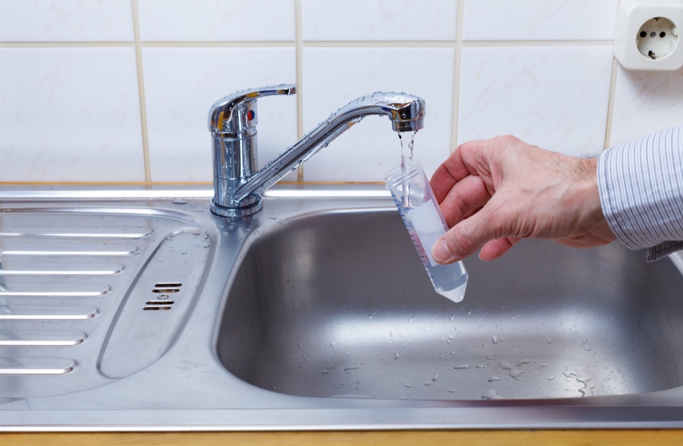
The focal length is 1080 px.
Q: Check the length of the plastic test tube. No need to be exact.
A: 13 cm or so.
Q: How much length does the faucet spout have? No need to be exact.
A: 22 cm end to end.
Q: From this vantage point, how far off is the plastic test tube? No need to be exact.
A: Estimated at 93 cm.
